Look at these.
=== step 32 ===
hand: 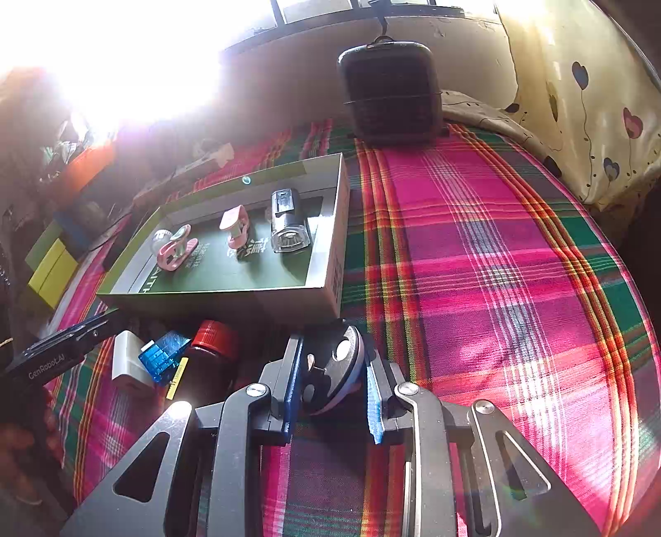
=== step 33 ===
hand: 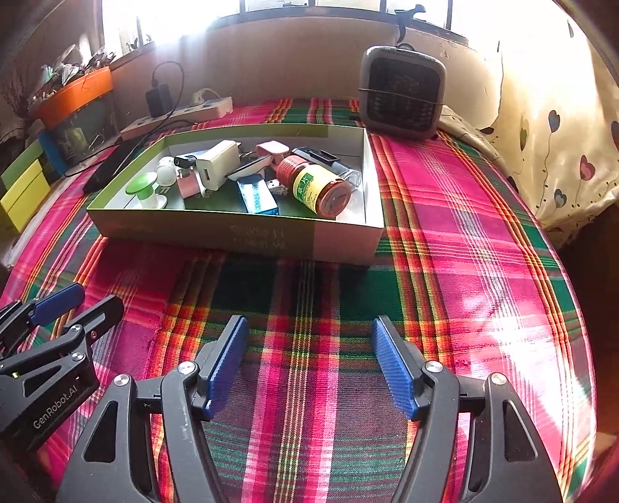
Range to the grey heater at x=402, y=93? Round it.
24 cm
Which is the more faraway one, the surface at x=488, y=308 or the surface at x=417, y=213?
the surface at x=417, y=213
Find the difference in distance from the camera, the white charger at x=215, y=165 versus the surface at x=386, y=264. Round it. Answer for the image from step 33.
3 cm
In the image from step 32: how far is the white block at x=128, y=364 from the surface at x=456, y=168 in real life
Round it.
33 cm
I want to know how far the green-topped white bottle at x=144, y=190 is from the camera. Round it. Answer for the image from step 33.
16 cm
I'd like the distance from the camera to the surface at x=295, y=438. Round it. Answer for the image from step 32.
11 cm
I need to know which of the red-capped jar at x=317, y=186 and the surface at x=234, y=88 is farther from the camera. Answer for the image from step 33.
the surface at x=234, y=88
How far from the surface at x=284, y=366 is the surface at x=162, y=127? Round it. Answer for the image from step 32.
54 cm
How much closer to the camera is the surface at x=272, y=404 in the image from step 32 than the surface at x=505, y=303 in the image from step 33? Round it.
5 cm
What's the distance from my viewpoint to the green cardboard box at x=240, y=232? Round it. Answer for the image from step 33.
14 cm
